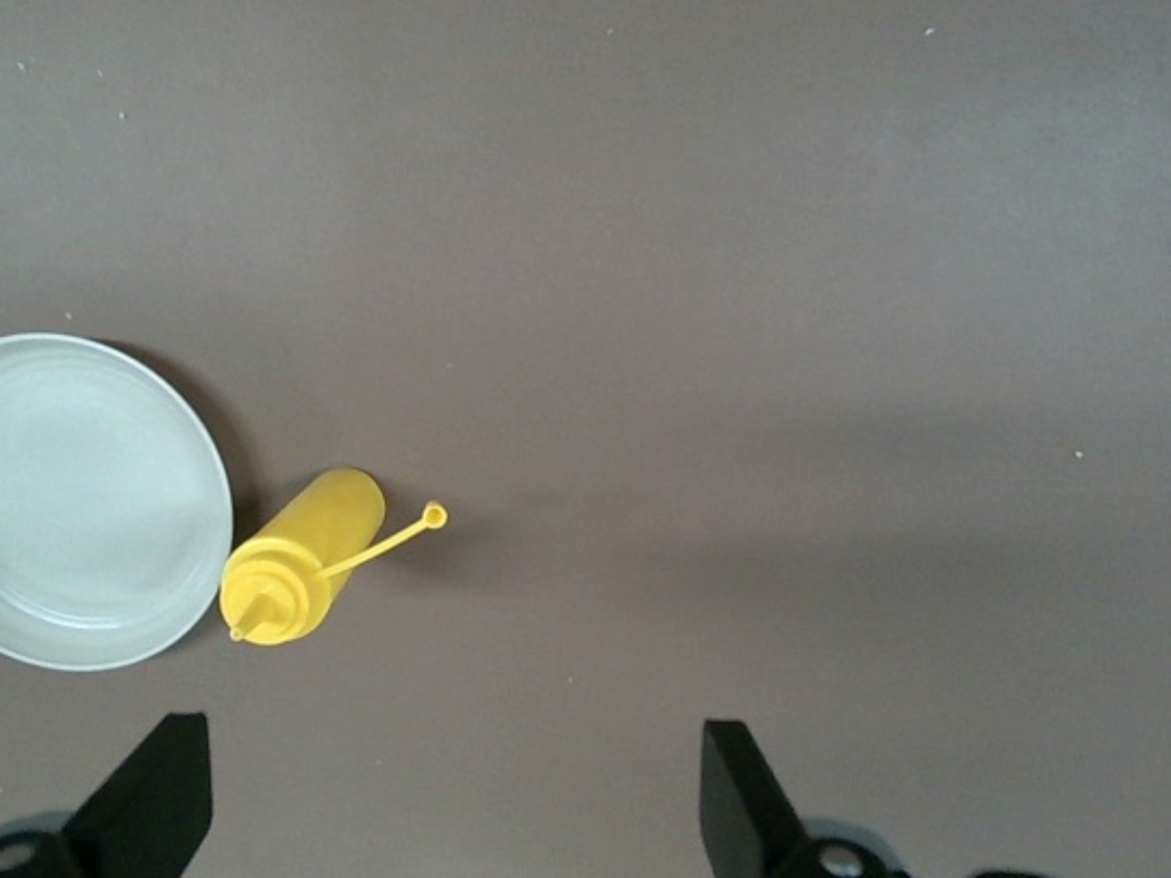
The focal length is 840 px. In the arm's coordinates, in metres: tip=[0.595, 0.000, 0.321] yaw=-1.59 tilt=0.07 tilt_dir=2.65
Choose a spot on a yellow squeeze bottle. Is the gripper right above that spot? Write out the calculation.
Yellow squeeze bottle: pixel (283, 579)
Spot straight below the gripper: (512, 435)
Gap right in the image ≈ -0.090 m
Gap up in the image ≈ -0.034 m
Image right, in the arm's axes = (cos(yaw), sin(yaw)) = (cos(-1.59), sin(-1.59)) = (-0.019, -1.000)
Image up, in the arm's axes = (-sin(yaw), cos(yaw)) = (1.000, -0.019)
Move = gap right · image right + gap up · image up = -0.090 · (-0.019, -1.000) + (-0.034) · (1.000, -0.019) = (-0.032, 0.091) m
New position = tip + move = (0.595, 0.000) + (-0.032, 0.091) = (0.563, 0.091) m
Length of the move = √((-0.032)² + 0.091²) = 0.096 m
Lined up (within 0.02 m)? 0.096 ≥ 0.02, so no
